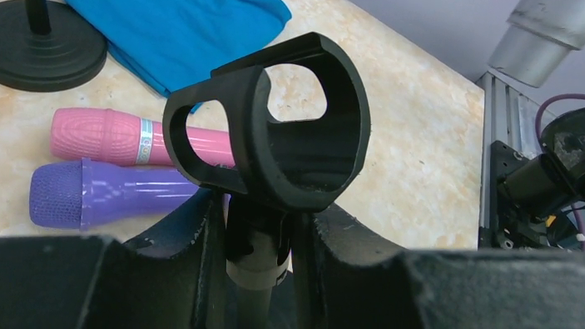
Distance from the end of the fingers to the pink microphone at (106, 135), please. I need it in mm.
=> 162 millimetres
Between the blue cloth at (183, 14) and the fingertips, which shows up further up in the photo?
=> the blue cloth at (183, 14)
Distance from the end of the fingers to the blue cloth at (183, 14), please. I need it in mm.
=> 324 millimetres
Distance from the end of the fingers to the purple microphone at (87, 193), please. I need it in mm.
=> 137 millimetres
